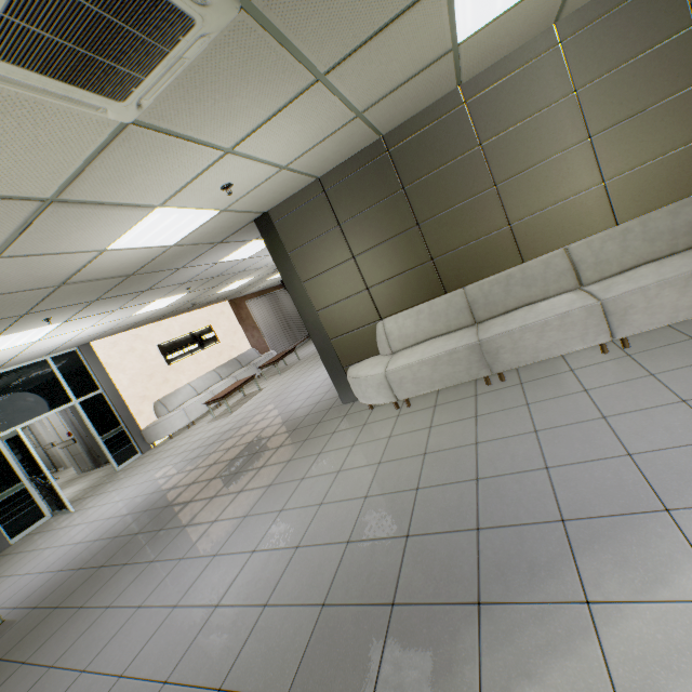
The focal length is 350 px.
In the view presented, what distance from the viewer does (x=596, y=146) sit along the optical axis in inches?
149

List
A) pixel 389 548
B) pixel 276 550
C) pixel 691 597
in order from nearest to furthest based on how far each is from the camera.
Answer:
pixel 691 597 → pixel 389 548 → pixel 276 550

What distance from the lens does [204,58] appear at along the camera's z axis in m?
1.99

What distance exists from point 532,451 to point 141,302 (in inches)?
299

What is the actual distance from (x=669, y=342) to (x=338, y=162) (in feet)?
13.8

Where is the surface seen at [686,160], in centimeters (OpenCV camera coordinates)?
(351, -192, 358)

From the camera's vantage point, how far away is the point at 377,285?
5.05 meters

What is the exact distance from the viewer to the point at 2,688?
287cm

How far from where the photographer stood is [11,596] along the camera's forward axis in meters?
4.51

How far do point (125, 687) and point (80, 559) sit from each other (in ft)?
10.4

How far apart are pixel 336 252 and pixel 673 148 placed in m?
3.89

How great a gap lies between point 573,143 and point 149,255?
213 inches

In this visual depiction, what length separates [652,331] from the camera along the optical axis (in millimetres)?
3643

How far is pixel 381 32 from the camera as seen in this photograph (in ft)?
8.09

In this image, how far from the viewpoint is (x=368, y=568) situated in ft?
7.75

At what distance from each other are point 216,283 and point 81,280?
16.0ft

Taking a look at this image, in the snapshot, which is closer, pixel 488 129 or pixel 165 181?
pixel 165 181

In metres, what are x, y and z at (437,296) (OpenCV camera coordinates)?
(1.27, -0.69, 4.82)

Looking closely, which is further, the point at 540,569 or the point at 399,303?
the point at 399,303

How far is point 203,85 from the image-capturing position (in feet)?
7.16

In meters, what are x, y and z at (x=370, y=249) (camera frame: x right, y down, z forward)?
(0.35, -1.38, 4.92)

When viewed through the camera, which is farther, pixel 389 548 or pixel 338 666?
pixel 389 548

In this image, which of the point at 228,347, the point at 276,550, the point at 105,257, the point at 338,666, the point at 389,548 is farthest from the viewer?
the point at 228,347
